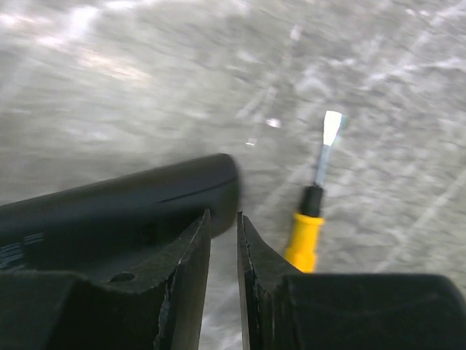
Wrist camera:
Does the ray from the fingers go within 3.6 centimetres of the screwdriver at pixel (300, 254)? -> No.
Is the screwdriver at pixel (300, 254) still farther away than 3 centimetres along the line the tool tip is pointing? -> No.
